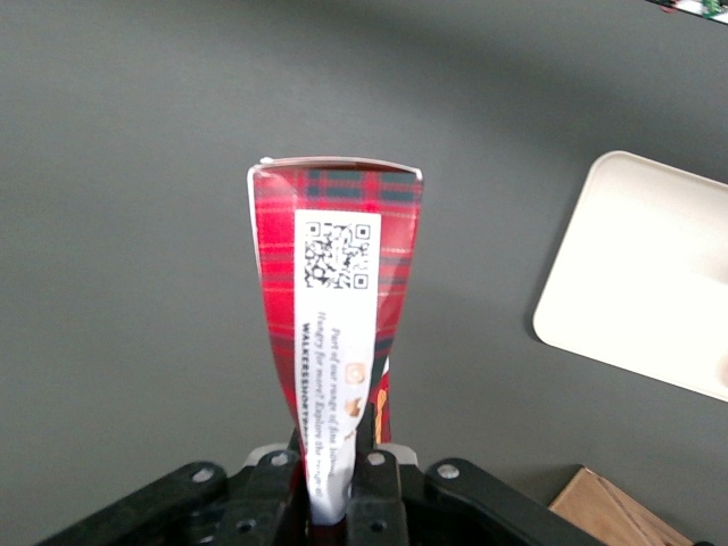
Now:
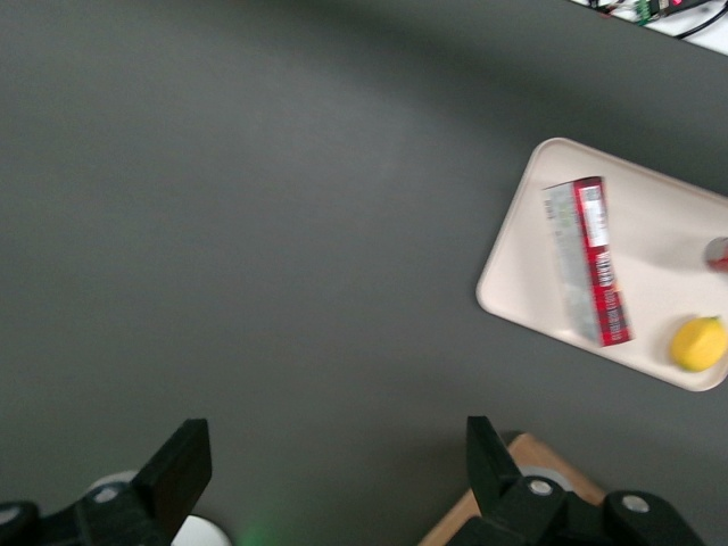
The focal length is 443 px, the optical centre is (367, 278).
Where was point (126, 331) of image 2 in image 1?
[149, 384]
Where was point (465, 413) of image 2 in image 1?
[523, 450]
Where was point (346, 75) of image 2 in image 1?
[378, 90]
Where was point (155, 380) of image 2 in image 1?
[184, 434]
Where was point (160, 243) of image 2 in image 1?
[180, 288]
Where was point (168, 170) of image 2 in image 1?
[183, 206]
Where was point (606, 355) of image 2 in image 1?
[674, 382]
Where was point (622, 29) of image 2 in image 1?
[691, 21]
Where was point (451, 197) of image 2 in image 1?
[500, 221]
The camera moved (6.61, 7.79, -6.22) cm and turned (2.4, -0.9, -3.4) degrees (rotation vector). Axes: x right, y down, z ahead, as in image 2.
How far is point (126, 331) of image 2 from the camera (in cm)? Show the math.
Match in image 1: (149, 384)
Lens distortion: small
Corrected for the turn = (149, 384) rotated by (-2.4, 0.9, 3.4) degrees = (149, 390)
Parallax in y = 390 - 331 = 59 px
Pixels from centre = 390 - 278 = 112 px
Depth = (focal length · move down - pixels from centre · move ahead) / parallax = (443 · 7.79 - 112 · (-6.22)) / 59 = (3450.97 - (-696.64)) / 59 = 4147.61 / 59 = 70.3 cm
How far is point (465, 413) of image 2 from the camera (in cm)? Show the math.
Match in image 1: (523, 450)
Lens distortion: small
Corrected for the turn = (523, 450) rotated by (-2.4, 0.9, 3.4) degrees = (522, 482)
Parallax in y = 482 - 413 = 69 px
Pixels from centre = 482 - 278 = 204 px
Depth = (focal length · move down - pixels from centre · move ahead) / parallax = (443 · 7.79 - 204 · (-6.22)) / 69 = (3450.97 - (-1268.88)) / 69 = 4719.85 / 69 = 68.4 cm
